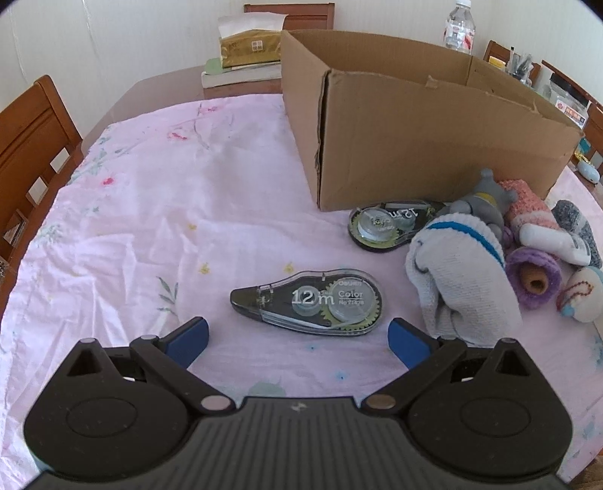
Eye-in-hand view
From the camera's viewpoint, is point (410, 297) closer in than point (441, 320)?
no
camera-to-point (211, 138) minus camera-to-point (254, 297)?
12.0 cm
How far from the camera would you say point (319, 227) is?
19.6 cm
